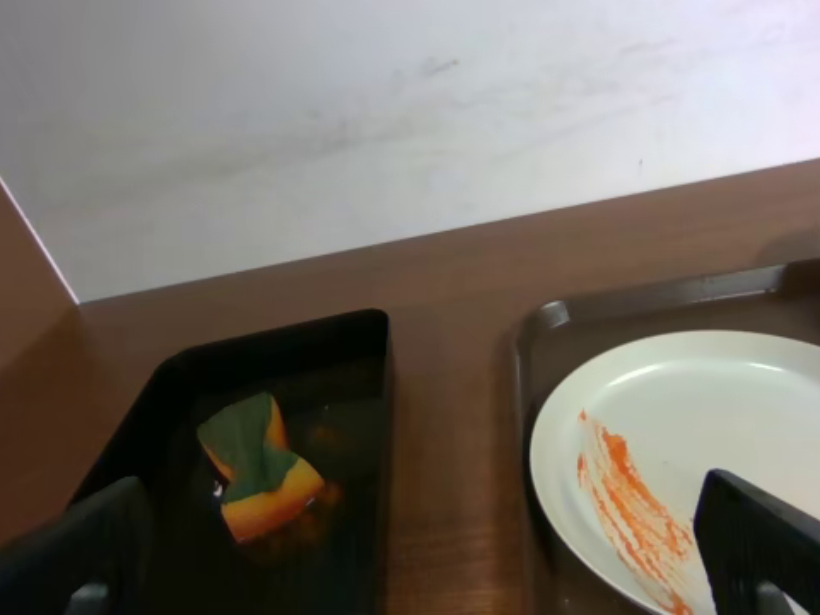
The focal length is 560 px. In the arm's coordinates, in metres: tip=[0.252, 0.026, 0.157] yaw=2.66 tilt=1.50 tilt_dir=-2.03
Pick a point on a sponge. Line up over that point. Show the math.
Sponge: pixel (260, 470)
Going straight down, the gripper lands: below the picture
Offset right in the picture ~ -0.131 m
Offset up in the picture ~ 0.160 m
Picture right, in the arm's axes = (cos(yaw), sin(yaw)) = (cos(2.66), sin(2.66)) = (-0.886, 0.463)
Picture up, in the arm's axes = (-sin(yaw), cos(yaw)) = (-0.463, -0.886)
Move = offset right * picture right + offset up * picture up = -0.131 * (-0.886, 0.463) + 0.160 * (-0.463, -0.886) = (0.042, -0.202) m
Goal = tip + move = (0.252, 0.026) + (0.042, -0.202) = (0.294, -0.176) m
Distance to move = sqrt(0.042**2 + (-0.202)**2) = 0.206 m
Lined up before moving (within 0.02 m)? 0.206 >= 0.02, so no
